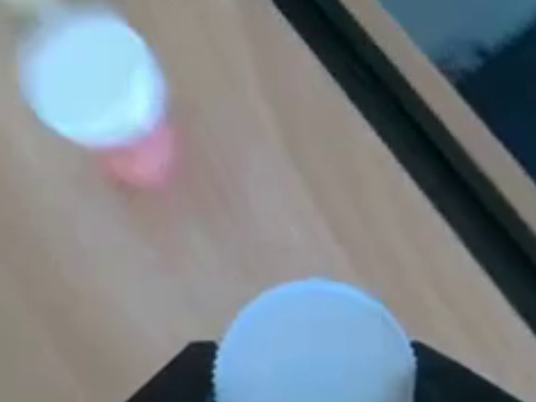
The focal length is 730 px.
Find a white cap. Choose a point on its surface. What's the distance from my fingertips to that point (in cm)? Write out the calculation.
Where the fingertips would meet: at (304, 382), depth ≈ 10.9 cm
White cap: at (91, 82), depth ≈ 15.1 cm
Forward = object depth - fingertip depth = 15.1 - 10.9 = 4.2 cm
Right of the fingertips ≈ -4.0 cm
Down from the fingertips ≈ -5.5 cm
Total distance = sqrt(forward^2 + right^2 + down^2) = sqrt(4.2^2 + (-4.0)^2 + (-5.5)^2) = 8.0 cm
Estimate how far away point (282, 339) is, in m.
0.094
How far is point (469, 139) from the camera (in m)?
0.237
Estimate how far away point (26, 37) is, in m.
0.218
